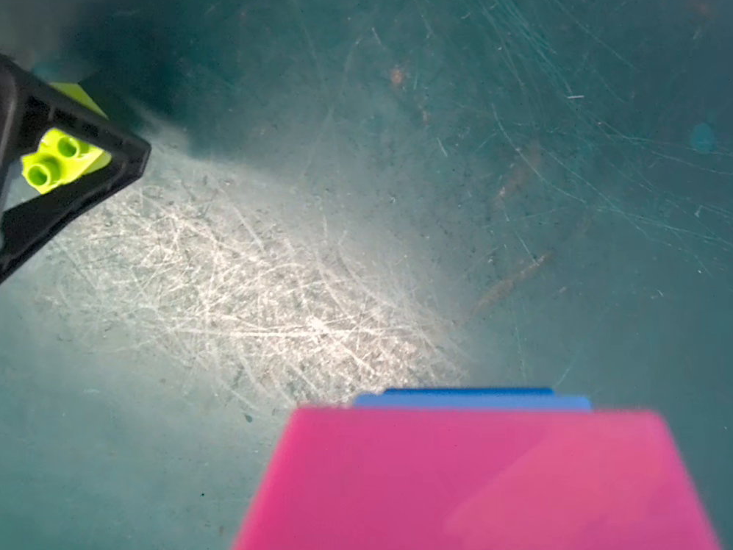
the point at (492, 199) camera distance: 22.0cm
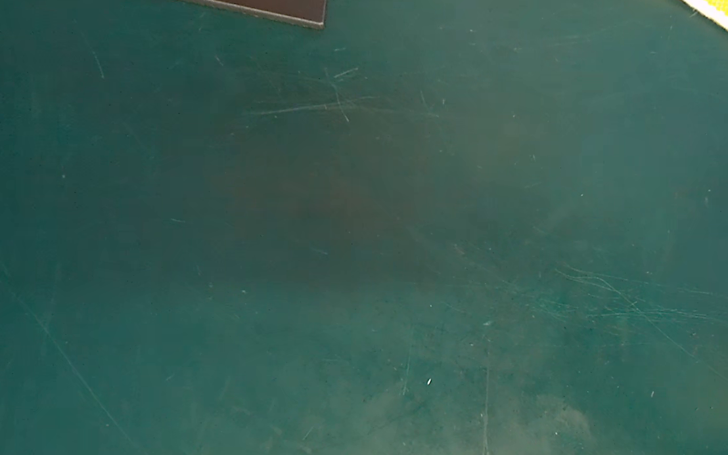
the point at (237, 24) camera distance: 27.3cm
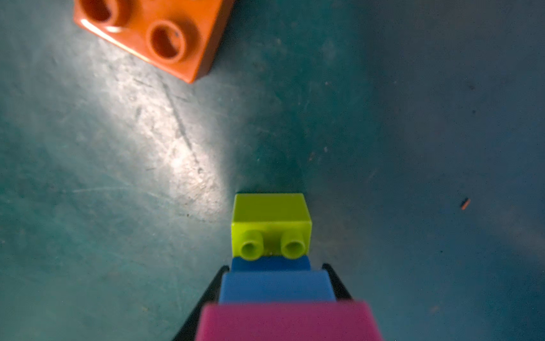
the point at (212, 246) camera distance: 11.1cm
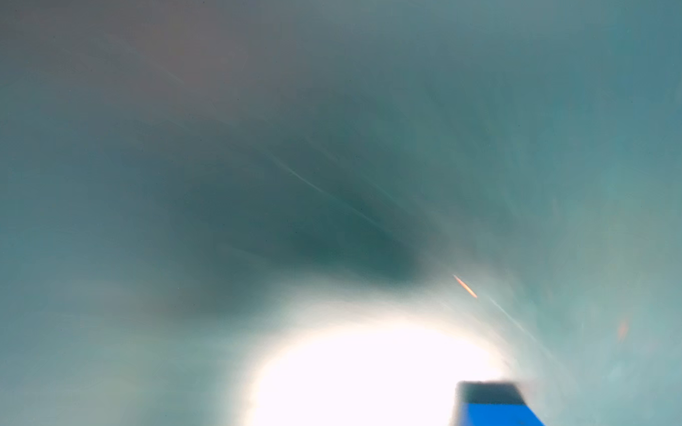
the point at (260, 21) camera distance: 12.6cm
